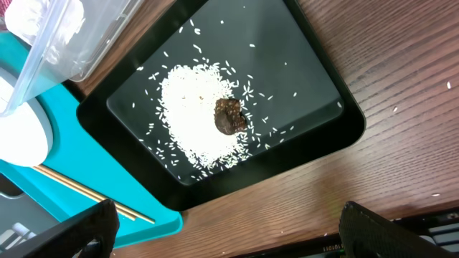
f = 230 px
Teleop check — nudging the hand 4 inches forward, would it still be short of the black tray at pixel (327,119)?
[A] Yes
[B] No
[A] Yes
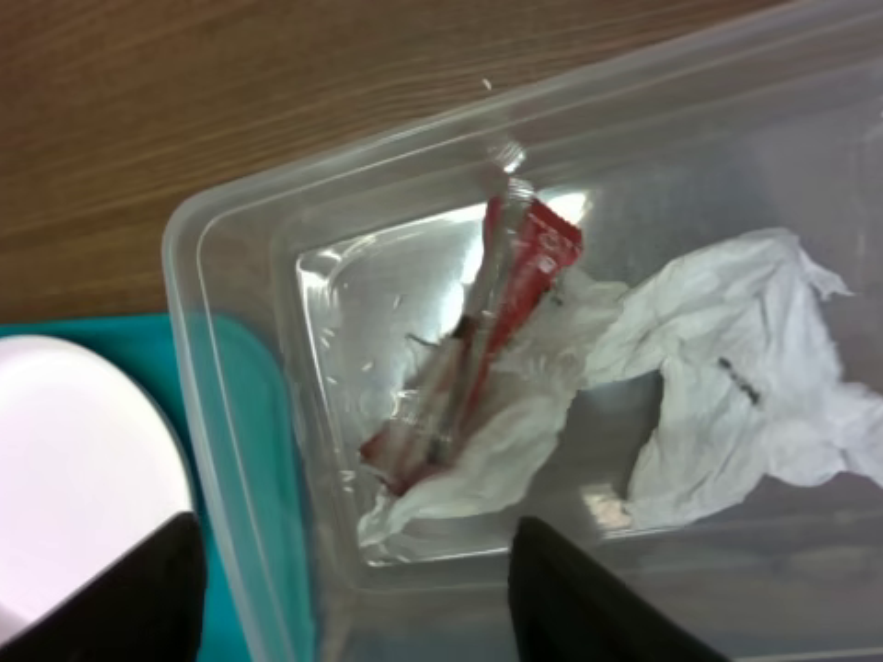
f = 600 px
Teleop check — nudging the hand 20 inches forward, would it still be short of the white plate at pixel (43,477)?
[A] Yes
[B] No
[B] No
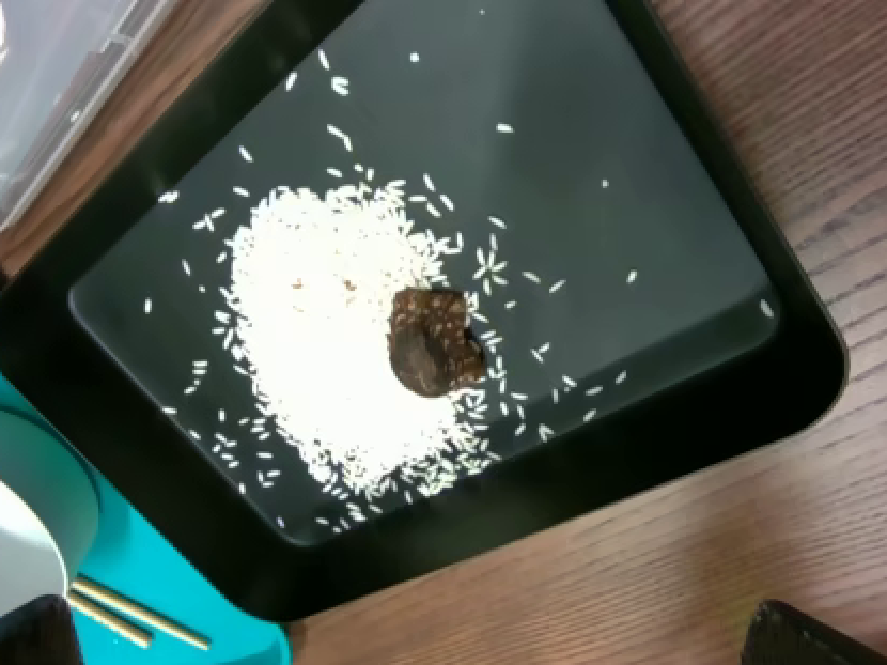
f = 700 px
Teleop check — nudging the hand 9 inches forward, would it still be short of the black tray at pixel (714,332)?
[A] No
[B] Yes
[A] No
